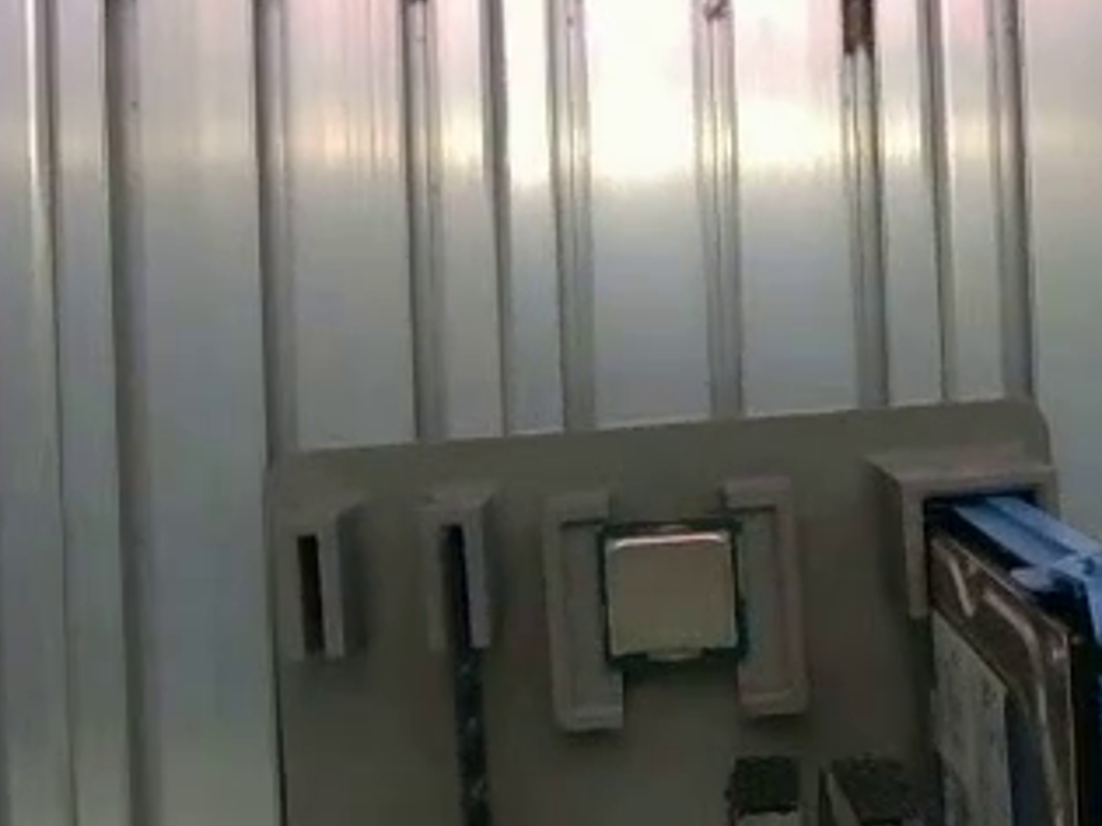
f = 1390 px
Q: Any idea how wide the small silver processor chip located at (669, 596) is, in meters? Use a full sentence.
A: The width across the small silver processor chip located at (669, 596) works out to 0.033 meters.
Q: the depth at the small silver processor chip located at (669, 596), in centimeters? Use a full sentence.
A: From where the picture was taken, the small silver processor chip located at (669, 596) is about 35.4 centimeters away.
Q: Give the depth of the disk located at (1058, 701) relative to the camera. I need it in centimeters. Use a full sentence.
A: Measured from the camera, the disk located at (1058, 701) is 22.8 centimeters away.
